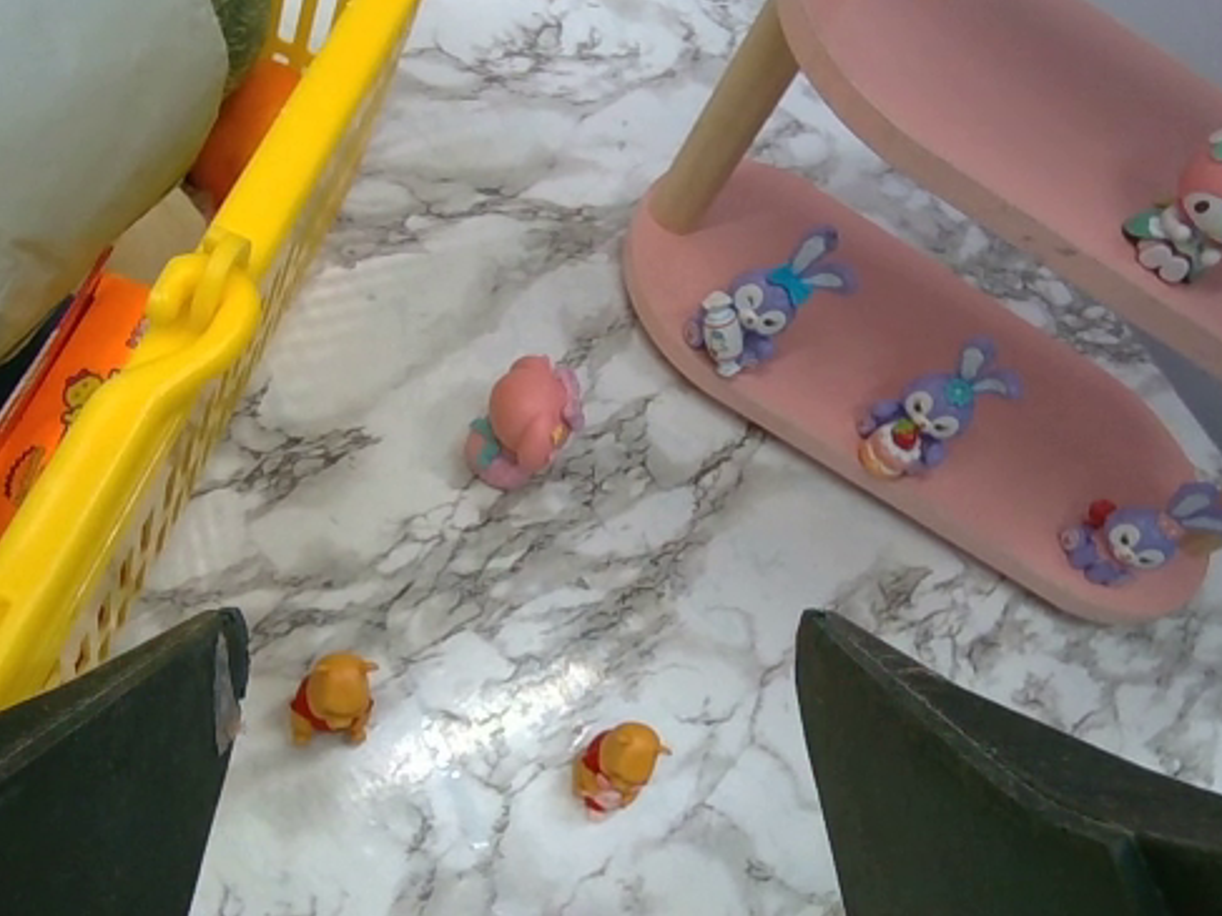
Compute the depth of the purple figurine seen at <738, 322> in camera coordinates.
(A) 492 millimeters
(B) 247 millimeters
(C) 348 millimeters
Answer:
A
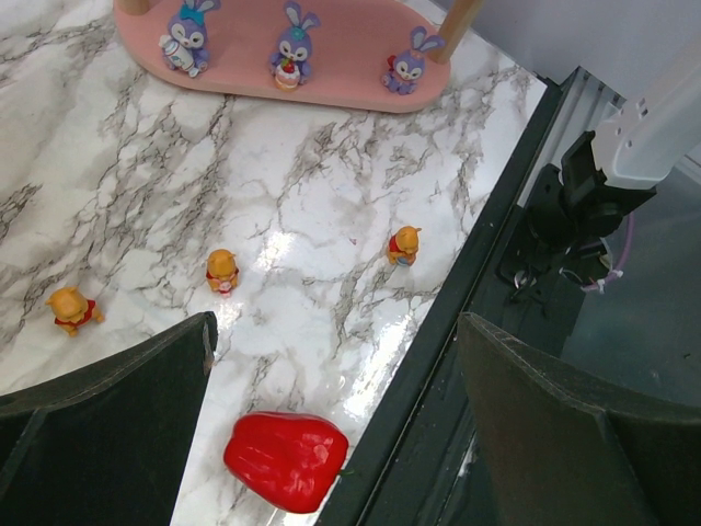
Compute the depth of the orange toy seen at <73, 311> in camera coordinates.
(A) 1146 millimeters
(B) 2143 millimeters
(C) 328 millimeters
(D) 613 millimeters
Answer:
C
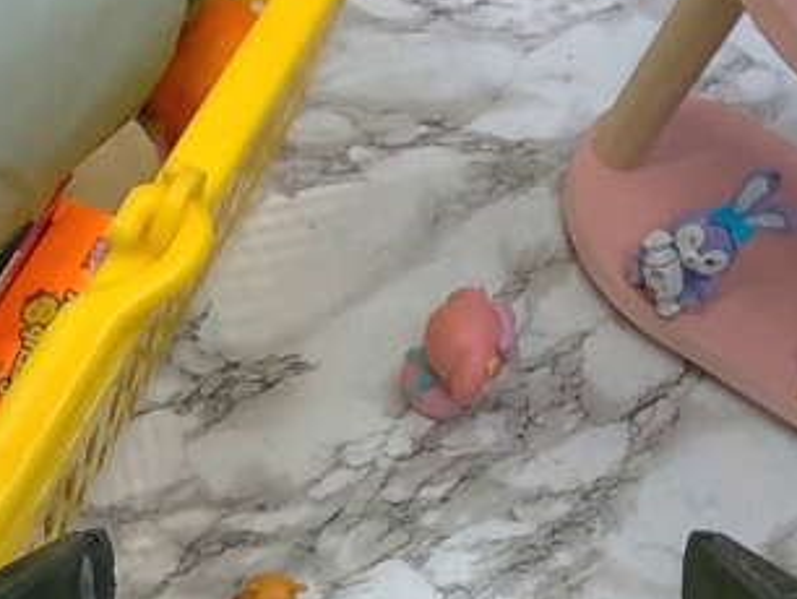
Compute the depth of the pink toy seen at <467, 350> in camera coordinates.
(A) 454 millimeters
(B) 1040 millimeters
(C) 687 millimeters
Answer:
A
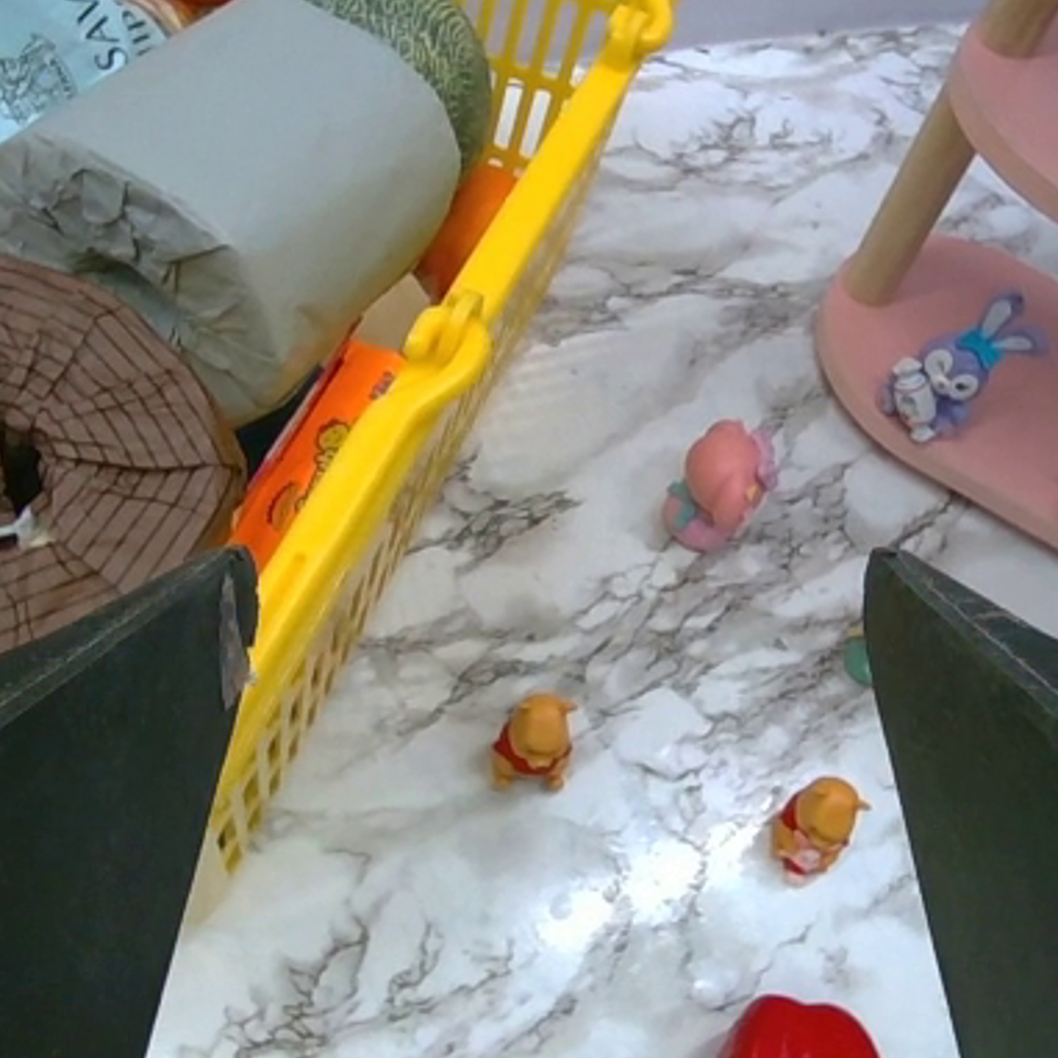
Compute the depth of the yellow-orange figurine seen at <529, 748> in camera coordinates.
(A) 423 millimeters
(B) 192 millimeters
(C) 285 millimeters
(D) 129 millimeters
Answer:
A
